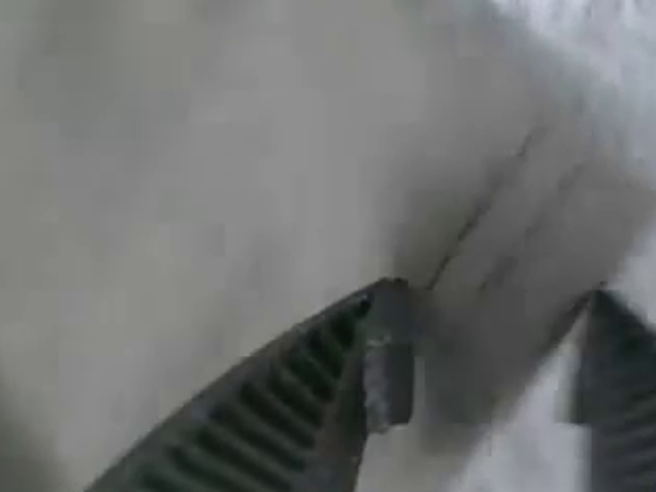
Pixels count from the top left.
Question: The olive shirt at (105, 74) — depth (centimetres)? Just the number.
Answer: 13.8

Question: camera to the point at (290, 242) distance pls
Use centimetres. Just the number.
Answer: 14.1

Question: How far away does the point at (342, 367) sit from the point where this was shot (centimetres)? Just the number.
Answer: 11.7

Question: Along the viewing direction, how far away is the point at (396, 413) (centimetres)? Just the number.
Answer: 12.7

